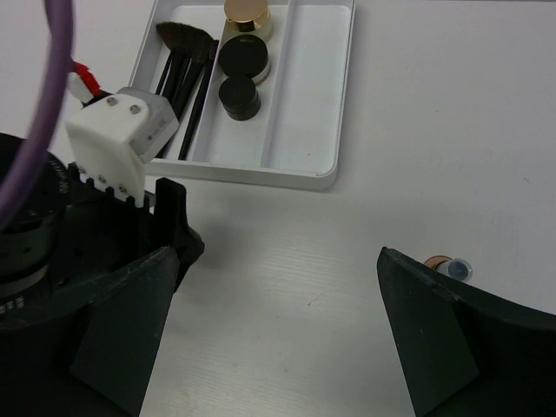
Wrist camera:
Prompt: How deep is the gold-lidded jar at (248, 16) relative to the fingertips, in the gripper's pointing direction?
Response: about 36.8 centimeters

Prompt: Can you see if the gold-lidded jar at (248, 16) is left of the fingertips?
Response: yes

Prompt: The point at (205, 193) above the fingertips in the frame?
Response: yes

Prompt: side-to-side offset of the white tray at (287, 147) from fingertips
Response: right 1.3 centimeters

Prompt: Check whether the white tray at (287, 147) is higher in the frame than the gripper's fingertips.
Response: yes

